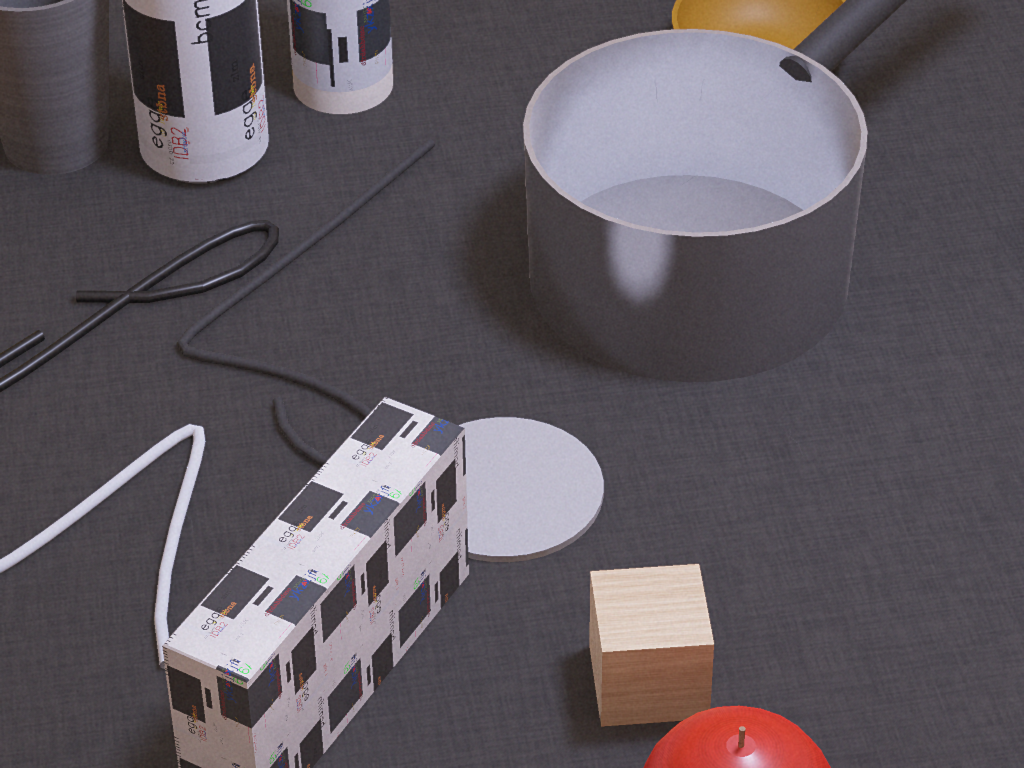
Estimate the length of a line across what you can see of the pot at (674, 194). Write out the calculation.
Physical size ~ 16.4 cm
Opposite edges: (526, 201), (860, 187)
Size in pixels = sqrt((860 - 526)**2 + (201 - 187)**2) = 334 px
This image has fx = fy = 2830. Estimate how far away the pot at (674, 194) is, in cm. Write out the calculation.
Distance = focal length * physical size / size in pixels = 2830 * 16.4 / 334 = 139.0 cm
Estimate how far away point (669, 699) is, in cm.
122.9
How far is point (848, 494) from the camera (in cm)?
134.3
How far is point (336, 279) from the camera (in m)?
1.465
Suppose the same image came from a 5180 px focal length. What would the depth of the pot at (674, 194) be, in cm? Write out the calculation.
Distance = focal length * physical size / size in pixels = 5180 * 16.4 / 334 = 254.3 cm
